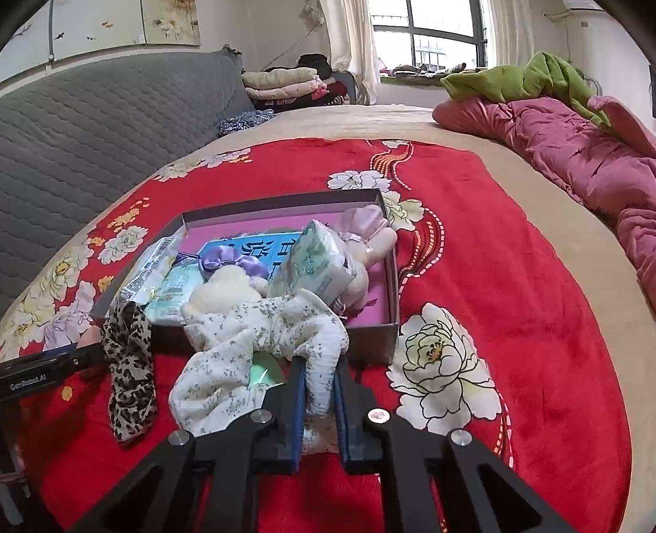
[INFO] the point at x=423, y=373 depth value: 16 centimetres.
[INFO] additional distance the point at x=226, y=136 beyond the point at x=505, y=427: 95 centimetres.
[INFO] the point at x=398, y=364 camera depth: 17 centimetres.
[INFO] depth to the point at x=520, y=219: 30 centimetres.
[INFO] sensor-to-point at x=252, y=287 distance: 20 centimetres.
